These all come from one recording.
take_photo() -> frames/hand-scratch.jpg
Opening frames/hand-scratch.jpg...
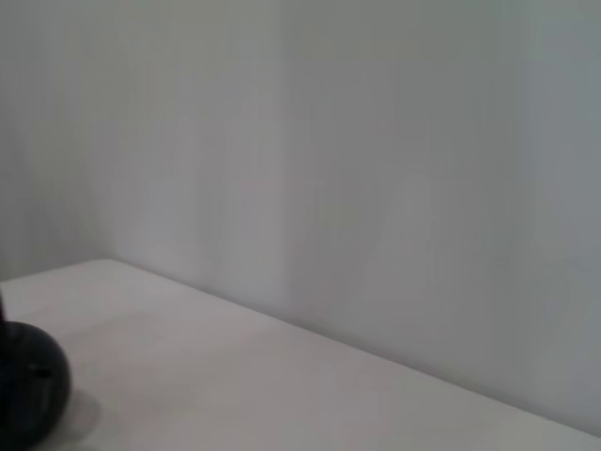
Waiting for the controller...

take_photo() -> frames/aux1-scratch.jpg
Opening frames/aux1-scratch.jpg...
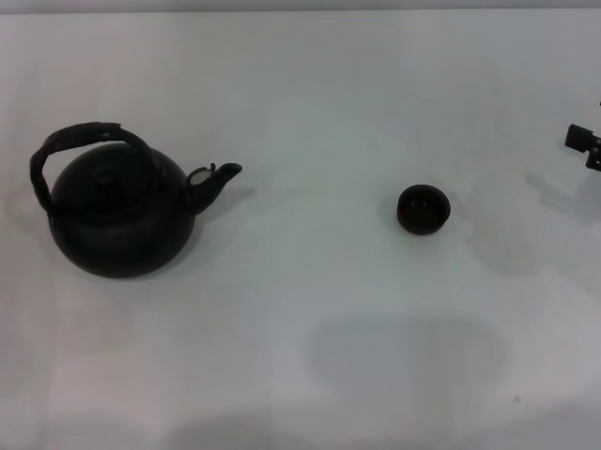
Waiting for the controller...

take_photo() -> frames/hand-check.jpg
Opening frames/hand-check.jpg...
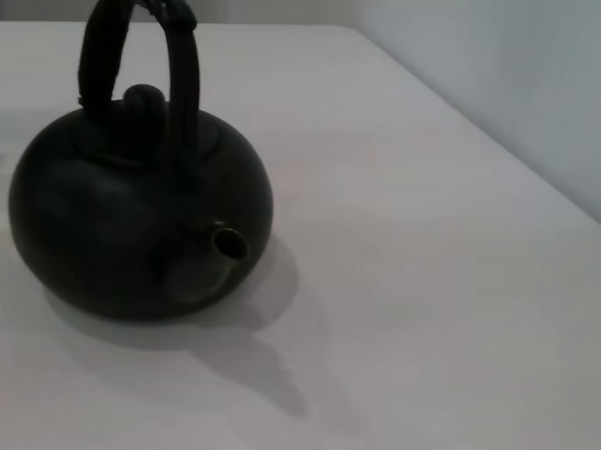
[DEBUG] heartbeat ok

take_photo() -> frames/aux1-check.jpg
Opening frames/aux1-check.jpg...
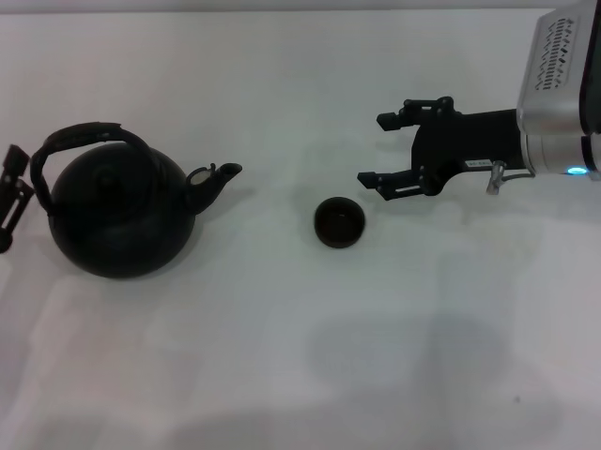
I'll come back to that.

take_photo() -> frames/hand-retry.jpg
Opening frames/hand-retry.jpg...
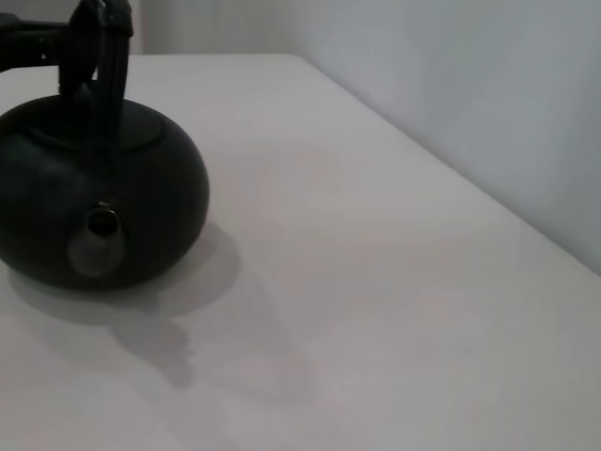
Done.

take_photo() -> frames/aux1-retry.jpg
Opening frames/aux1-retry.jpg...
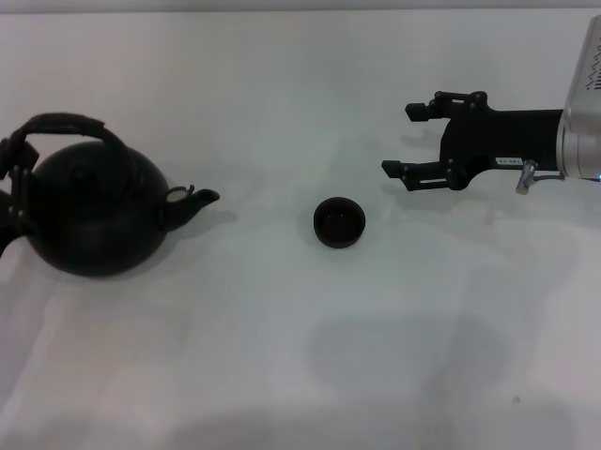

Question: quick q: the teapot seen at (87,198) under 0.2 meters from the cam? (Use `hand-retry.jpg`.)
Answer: Nope.

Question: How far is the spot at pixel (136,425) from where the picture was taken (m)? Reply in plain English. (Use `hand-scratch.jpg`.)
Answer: The spot at pixel (136,425) sits about 0.47 meters away.

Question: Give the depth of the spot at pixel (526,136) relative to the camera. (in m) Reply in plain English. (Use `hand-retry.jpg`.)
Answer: I'd say 0.49 meters.

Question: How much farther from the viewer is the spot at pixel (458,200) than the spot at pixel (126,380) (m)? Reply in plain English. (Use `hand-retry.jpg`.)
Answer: The spot at pixel (458,200) is farther by 0.19 meters.

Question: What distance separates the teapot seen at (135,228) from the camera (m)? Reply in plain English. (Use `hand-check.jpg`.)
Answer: About 0.29 meters from the camera.

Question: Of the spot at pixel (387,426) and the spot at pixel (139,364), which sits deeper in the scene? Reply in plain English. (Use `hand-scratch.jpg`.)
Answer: My answer is the spot at pixel (139,364).

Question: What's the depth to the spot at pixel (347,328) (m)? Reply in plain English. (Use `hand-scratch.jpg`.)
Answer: 0.60 meters.

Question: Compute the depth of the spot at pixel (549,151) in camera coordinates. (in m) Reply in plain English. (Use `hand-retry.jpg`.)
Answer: Close to 0.47 meters.

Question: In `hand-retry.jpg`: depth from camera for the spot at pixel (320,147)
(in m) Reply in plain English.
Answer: 0.57 meters from the camera.

